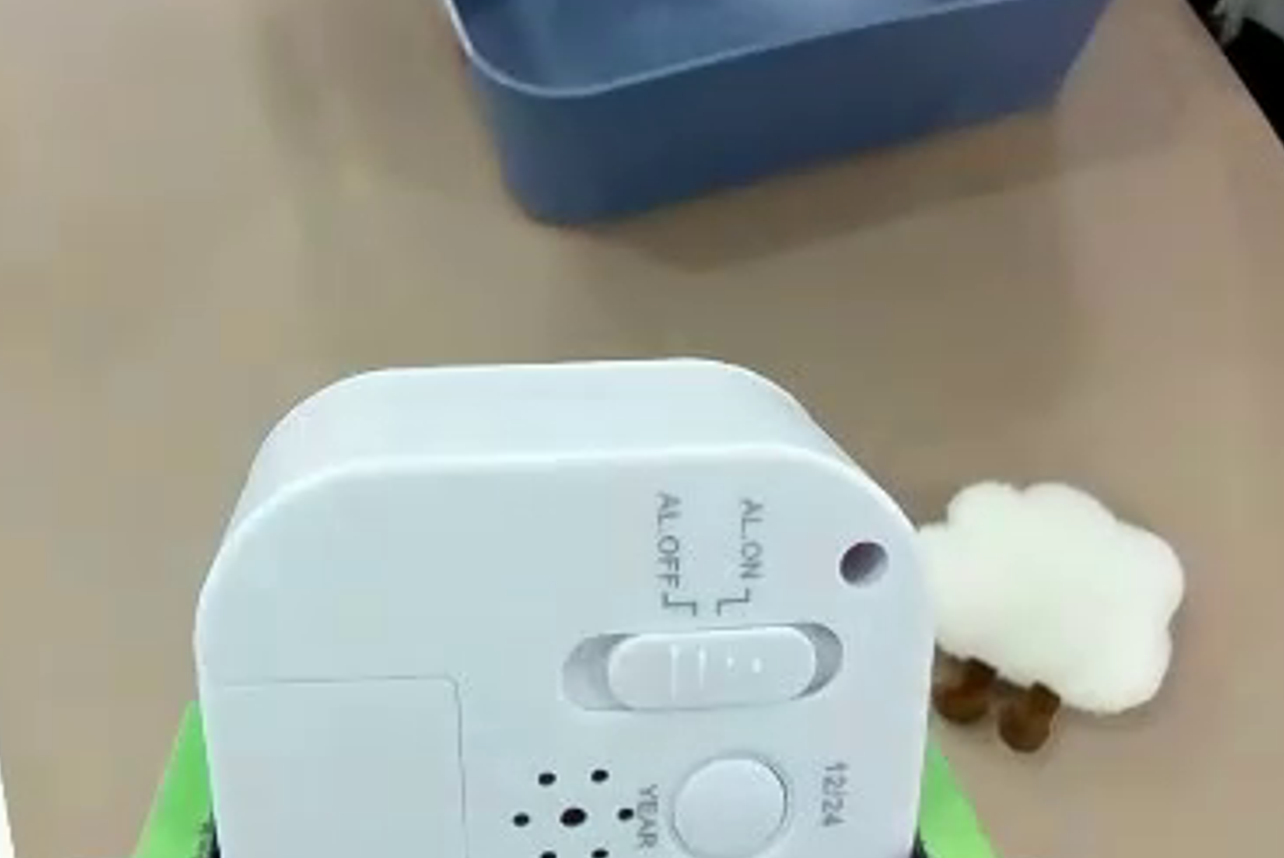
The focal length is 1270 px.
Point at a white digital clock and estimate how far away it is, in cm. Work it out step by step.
Pixel: (572, 775)
Endpoints: (207, 785), (921, 790)
Span in the image = √((921 - 207)² + (790 - 785)²) = 714 px
True span ≈ 6.4 cm
Depth = focal length × true span / span in the image = 1270 × 6.4 / 714 = 11.4 cm
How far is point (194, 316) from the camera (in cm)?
49.9
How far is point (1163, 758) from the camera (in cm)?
40.3
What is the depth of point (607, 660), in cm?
10.6
